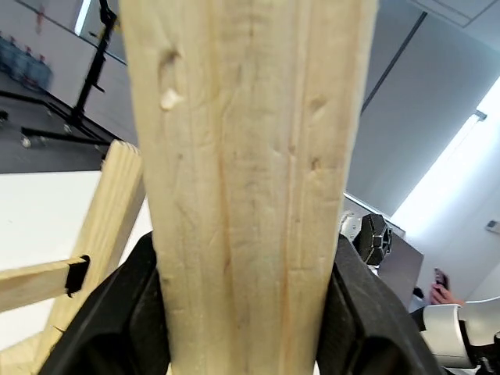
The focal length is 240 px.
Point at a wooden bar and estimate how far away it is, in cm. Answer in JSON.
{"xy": [26, 285], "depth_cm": 15.7}
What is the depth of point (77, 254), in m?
0.200
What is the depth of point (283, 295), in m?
0.061
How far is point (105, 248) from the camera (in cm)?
19.7
